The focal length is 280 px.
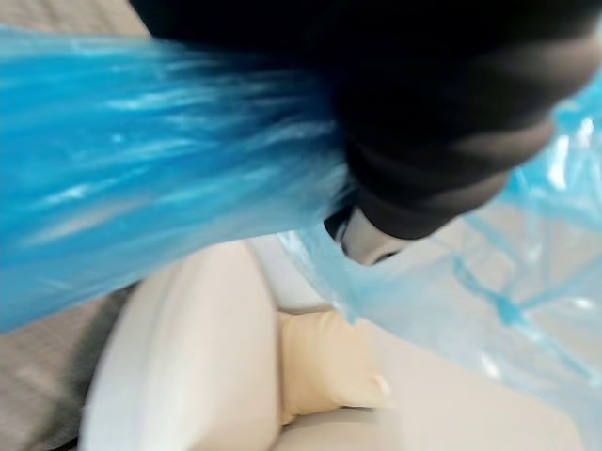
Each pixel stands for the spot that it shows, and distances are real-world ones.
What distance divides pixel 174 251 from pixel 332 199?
0.156ft

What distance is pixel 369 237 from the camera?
3.62 inches

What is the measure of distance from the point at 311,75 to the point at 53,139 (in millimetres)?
52

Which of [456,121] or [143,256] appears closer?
[456,121]

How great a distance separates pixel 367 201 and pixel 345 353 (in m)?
0.930

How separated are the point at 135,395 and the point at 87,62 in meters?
0.601

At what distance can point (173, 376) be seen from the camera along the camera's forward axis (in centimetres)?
50.5

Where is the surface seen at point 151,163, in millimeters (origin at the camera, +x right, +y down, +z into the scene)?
(-34, -15, 61)

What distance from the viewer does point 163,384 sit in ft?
1.623

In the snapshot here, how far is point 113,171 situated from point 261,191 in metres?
0.032

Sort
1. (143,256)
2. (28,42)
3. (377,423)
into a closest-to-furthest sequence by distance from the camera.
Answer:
(28,42), (143,256), (377,423)

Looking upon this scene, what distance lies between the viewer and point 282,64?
0.061m

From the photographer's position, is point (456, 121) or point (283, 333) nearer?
point (456, 121)

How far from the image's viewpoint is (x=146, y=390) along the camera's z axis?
489 mm

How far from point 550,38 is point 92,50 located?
7.5 cm

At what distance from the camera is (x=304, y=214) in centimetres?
9.0

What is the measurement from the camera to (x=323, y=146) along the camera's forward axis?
73 millimetres

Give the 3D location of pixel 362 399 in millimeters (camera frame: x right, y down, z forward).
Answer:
(154, 506, 856)

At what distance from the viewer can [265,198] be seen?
7.6 cm

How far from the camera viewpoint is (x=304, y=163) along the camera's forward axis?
7.4cm

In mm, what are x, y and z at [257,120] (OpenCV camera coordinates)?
(-12, -26, 66)

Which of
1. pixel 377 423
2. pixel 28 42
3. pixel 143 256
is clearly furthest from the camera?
pixel 377 423
